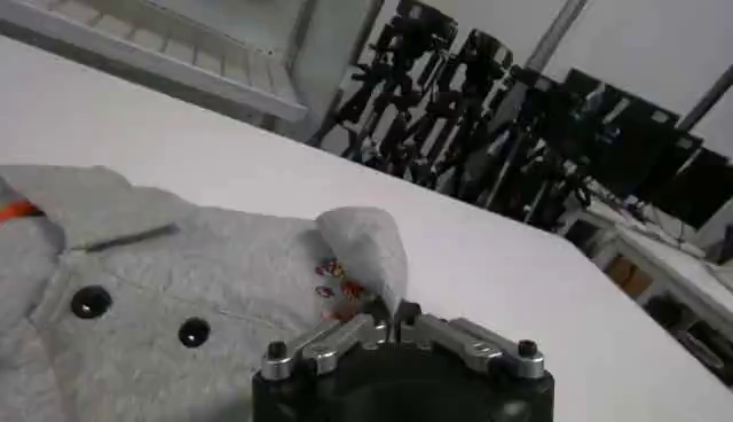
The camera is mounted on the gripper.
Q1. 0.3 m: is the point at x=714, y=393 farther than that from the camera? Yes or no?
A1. yes

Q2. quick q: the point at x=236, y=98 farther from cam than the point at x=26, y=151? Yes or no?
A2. yes

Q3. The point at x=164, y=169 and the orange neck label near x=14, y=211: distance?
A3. 0.117 m

